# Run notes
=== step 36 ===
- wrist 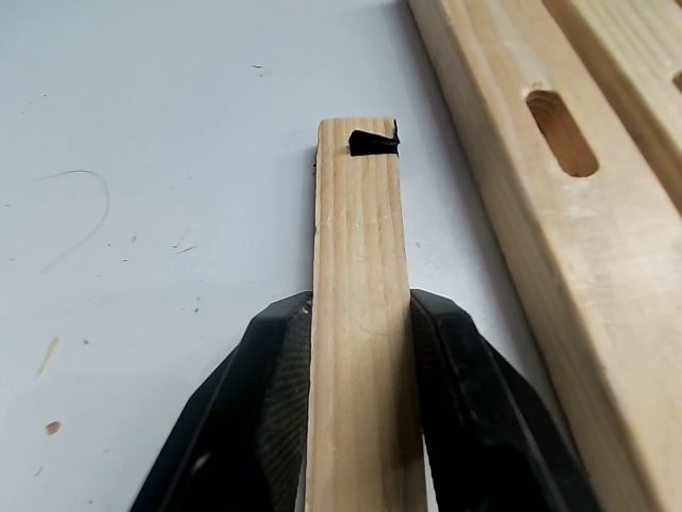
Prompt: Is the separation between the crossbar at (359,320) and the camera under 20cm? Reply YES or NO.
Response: YES

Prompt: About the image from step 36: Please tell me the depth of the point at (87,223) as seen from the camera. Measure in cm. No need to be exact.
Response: 12cm

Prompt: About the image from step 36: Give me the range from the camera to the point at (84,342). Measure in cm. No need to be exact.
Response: 11cm

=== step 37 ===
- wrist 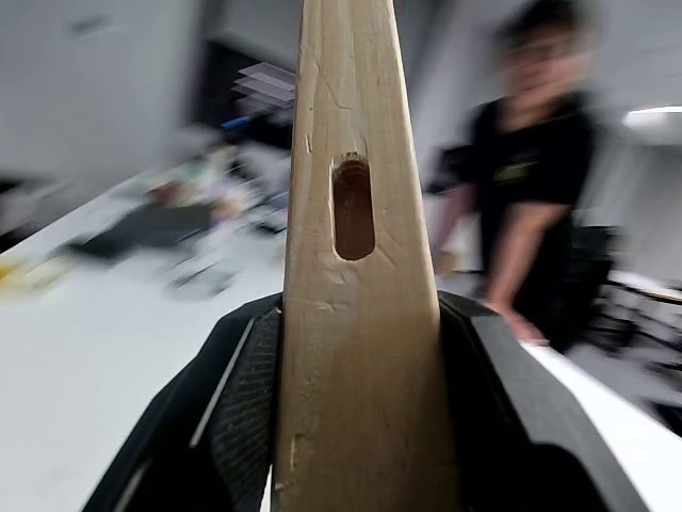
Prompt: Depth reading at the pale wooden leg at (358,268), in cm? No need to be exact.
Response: 8cm

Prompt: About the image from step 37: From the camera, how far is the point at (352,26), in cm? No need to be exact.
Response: 11cm

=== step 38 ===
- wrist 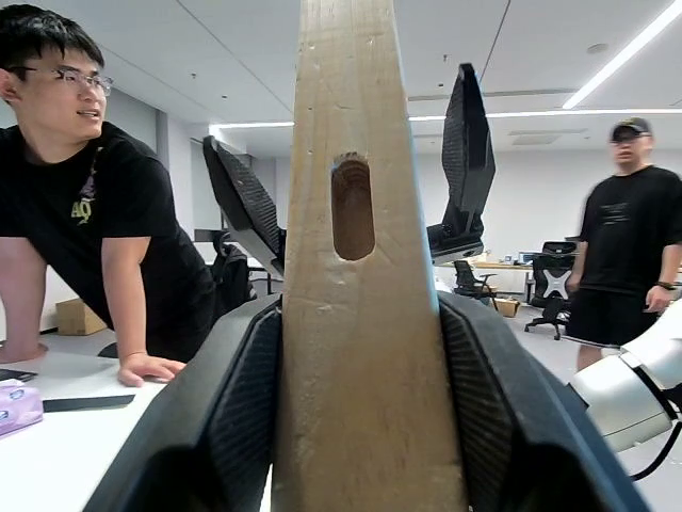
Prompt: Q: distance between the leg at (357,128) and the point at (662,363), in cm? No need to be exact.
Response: 33cm

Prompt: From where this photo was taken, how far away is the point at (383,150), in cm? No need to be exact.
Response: 9cm

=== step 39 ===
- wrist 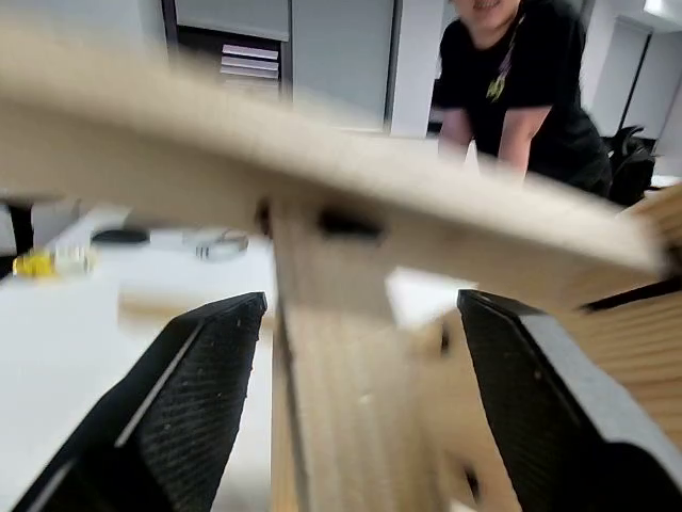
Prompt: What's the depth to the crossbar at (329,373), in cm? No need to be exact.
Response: 8cm

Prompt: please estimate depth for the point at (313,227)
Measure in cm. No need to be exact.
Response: 10cm

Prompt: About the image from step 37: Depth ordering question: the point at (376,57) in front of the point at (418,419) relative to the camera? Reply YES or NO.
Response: NO

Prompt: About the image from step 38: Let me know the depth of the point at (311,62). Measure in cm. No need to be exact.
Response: 11cm

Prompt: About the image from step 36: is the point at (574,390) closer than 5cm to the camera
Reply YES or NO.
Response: NO

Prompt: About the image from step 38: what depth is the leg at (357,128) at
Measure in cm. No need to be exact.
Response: 10cm

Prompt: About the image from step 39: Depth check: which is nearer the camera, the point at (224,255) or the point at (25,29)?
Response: The point at (25,29)

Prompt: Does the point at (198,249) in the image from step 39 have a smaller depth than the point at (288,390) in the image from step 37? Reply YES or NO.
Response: NO

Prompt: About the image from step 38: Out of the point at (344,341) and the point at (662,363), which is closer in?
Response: The point at (344,341)

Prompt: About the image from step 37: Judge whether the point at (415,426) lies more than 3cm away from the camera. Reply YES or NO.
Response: YES

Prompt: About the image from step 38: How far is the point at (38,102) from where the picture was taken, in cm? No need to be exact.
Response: 64cm

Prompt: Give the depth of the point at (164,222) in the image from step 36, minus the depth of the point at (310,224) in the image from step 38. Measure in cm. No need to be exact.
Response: 4cm

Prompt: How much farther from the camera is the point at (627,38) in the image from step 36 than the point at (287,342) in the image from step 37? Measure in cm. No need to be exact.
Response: 5cm

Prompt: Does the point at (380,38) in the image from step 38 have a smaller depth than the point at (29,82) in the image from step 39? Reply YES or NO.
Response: NO

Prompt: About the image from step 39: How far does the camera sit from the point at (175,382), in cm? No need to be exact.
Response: 6cm

